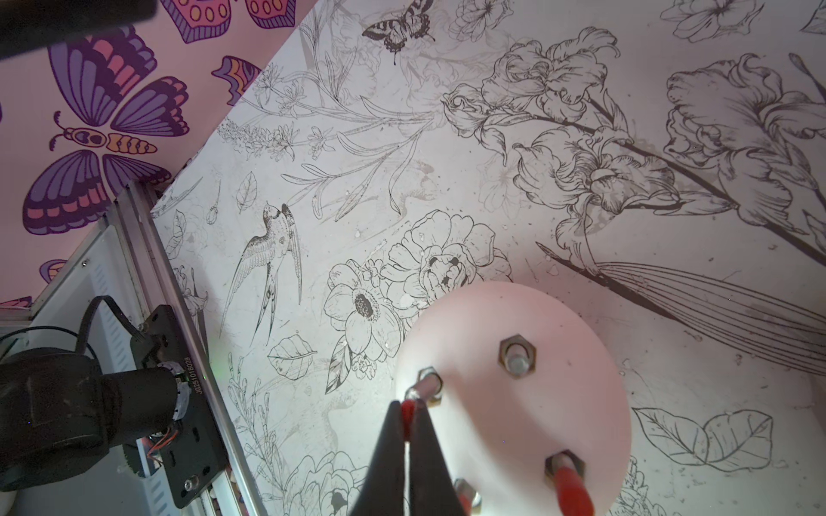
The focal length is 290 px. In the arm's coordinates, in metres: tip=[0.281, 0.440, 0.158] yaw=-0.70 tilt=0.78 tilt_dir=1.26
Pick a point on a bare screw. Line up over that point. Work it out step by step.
Bare screw: at (428, 385)
Going straight down, the gripper lands at: (431, 400)
Gap right in the image: about 0.000 m
Gap up in the image: about 0.006 m
Image right, in the arm's axes = (cos(yaw), sin(yaw)) = (cos(-0.70), sin(-0.70)) = (0.765, -0.644)
Image up, in the arm's axes = (-sin(yaw), cos(yaw)) = (0.644, 0.765)
Move = gap right * image right + gap up * image up = 0.000 * (0.765, -0.644) + 0.006 * (0.644, 0.765) = (0.004, 0.005) m
Goal = tip + move = (0.281, 0.440) + (0.004, 0.005) = (0.285, 0.445) m
Length of the move = sqrt(0.004^2 + 0.005^2) = 0.006 m
Lined up before moving (within 0.02 m)? 0.006 < 0.02, so yes
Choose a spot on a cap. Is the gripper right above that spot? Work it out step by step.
Cap: at (572, 489)
Going straight down, the gripper lands at: (431, 400)
Gap right in the image: about 0.049 m
Gap up in the image: about -0.019 m
Image right, in the arm's axes = (cos(yaw), sin(yaw)) = (cos(-0.70), sin(-0.70)) = (0.765, -0.644)
Image up, in the arm's axes = (-sin(yaw), cos(yaw)) = (0.644, 0.765)
Move = gap right * image right + gap up * image up = 0.049 * (0.765, -0.644) + (-0.019) * (0.644, 0.765) = (0.025, -0.046) m
Goal = tip + move = (0.281, 0.440) + (0.025, -0.046) = (0.306, 0.394) m
Length of the move = sqrt(0.025^2 + (-0.046)^2) = 0.052 m
Lined up (within 0.02 m)? 0.052 >= 0.02, so no
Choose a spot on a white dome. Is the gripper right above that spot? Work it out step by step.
White dome: at (558, 401)
Going straight down, the gripper lands at: (431, 400)
Gap right in the image: about 0.049 m
Gap up in the image: about 0.003 m
Image right, in the arm's axes = (cos(yaw), sin(yaw)) = (cos(-0.70), sin(-0.70)) = (0.765, -0.644)
Image up, in the arm's axes = (-sin(yaw), cos(yaw)) = (0.644, 0.765)
Move = gap right * image right + gap up * image up = 0.049 * (0.765, -0.644) + 0.003 * (0.644, 0.765) = (0.039, -0.029) m
Goal = tip + move = (0.281, 0.440) + (0.039, -0.029) = (0.320, 0.411) m
Length of the move = sqrt(0.039^2 + (-0.029)^2) = 0.049 m
Lined up (within 0.02 m)? 0.049 >= 0.02, so no
